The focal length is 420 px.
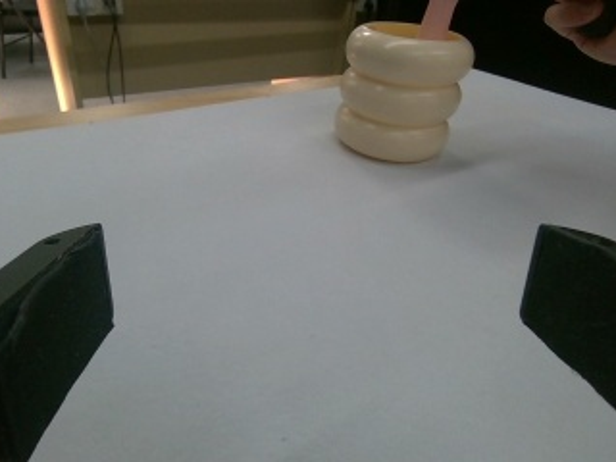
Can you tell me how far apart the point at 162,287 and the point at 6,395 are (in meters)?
0.16

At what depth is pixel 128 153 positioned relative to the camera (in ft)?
1.10

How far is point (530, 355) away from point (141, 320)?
18.8 cm

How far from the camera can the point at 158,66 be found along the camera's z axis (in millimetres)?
1466

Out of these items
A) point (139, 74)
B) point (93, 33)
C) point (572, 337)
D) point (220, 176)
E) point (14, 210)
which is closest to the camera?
point (572, 337)

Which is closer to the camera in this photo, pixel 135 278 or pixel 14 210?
pixel 135 278

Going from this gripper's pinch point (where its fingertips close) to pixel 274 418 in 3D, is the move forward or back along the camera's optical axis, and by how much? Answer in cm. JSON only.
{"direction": "forward", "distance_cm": 5.3}

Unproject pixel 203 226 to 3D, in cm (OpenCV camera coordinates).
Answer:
(-6.8, -0.3, 26.4)

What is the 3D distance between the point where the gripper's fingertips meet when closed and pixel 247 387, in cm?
9.4

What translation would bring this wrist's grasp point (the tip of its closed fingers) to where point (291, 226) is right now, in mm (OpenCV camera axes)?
(-11, -5, 164)

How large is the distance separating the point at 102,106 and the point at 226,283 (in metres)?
0.34

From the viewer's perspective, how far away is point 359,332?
0.21m

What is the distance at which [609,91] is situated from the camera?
0.76 meters

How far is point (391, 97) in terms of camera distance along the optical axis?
1.106 ft

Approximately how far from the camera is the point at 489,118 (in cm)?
49.9

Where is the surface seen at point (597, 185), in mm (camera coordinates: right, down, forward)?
(246, -39, 378)

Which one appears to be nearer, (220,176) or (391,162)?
(220,176)

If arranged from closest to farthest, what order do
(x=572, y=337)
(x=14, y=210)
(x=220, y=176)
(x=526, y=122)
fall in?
(x=572, y=337), (x=14, y=210), (x=220, y=176), (x=526, y=122)

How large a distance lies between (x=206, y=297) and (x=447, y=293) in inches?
5.20

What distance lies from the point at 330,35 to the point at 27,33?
2091 mm

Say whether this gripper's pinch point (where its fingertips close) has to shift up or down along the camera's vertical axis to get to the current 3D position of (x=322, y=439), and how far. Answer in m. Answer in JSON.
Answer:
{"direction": "down", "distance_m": 0.079}

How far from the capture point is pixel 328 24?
5.661 ft

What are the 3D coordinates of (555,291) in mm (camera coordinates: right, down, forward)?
(52, 13, 92)

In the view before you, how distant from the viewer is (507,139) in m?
0.45

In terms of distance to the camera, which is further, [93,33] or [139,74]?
[139,74]

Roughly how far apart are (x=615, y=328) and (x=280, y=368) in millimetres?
132

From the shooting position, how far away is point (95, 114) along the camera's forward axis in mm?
427
